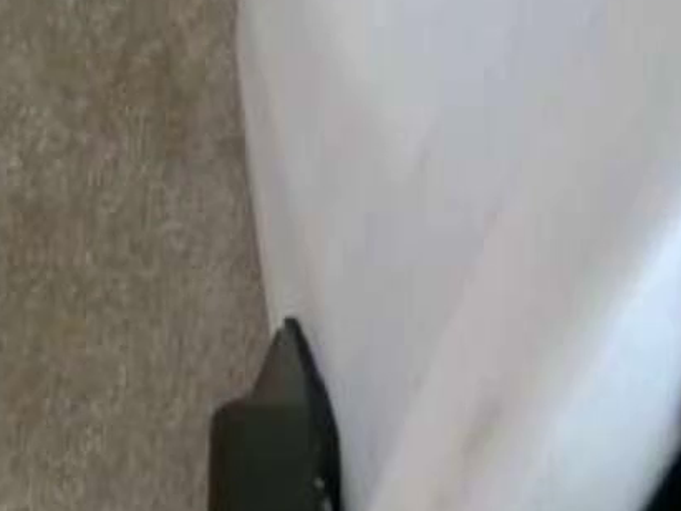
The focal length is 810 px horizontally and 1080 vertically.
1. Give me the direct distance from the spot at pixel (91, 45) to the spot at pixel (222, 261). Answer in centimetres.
8.5 cm or so.
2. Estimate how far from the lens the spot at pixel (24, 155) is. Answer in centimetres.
Looks like 30.3 cm.
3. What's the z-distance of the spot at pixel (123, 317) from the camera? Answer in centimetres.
32.2 cm or so.
